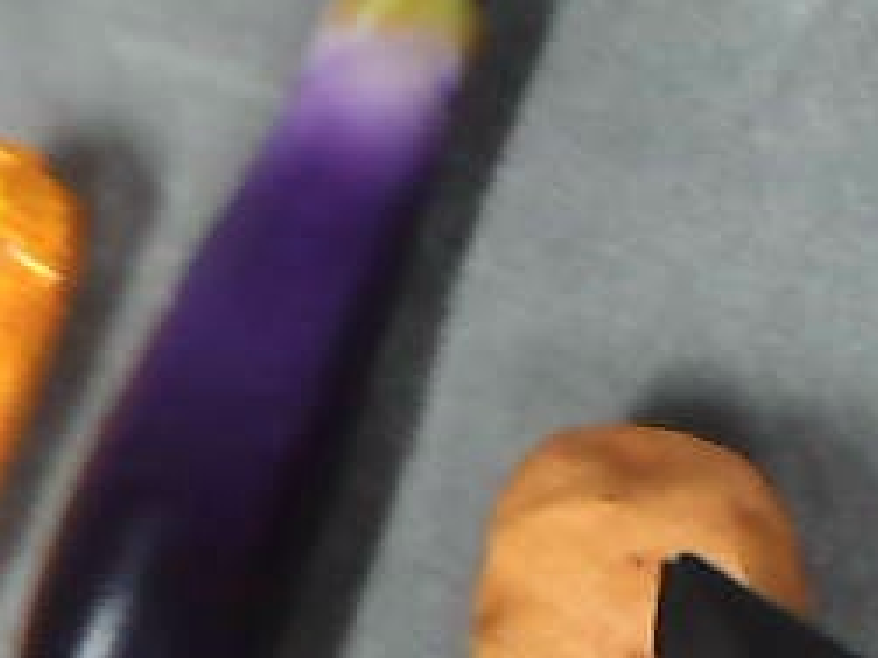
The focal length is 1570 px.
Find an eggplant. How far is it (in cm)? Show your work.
Position in the image: (162, 603)
Endpoints: (159, 323), (351, 390)
Size in pixels = √((351 - 159)² + (390 - 323)²) = 203 px
Physical size ≈ 4.1 cm
Depth = focal length · physical size / size in pixels = 1570 · 4.1 / 203 = 31.7 cm
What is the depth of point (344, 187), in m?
0.311
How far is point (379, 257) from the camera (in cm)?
31.3
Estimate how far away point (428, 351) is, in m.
0.332
